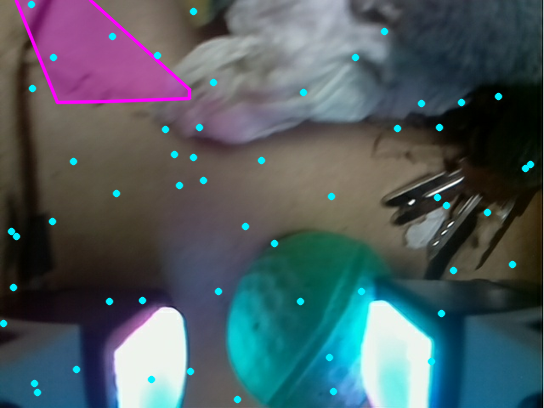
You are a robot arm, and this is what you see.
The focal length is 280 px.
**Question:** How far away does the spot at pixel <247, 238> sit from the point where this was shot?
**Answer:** about 7.1 cm

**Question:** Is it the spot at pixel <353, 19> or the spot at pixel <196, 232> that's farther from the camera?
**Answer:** the spot at pixel <196, 232>

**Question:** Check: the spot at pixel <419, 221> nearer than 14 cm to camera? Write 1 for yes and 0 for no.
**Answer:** 1

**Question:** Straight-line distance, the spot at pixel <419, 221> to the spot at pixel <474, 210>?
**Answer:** about 1.7 cm

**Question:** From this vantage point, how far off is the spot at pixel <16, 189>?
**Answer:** about 6.0 cm

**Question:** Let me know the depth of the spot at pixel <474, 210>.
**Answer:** about 7.7 cm

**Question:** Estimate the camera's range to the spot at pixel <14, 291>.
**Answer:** about 6.4 cm

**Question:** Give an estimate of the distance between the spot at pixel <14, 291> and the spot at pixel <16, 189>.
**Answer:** about 2.6 cm

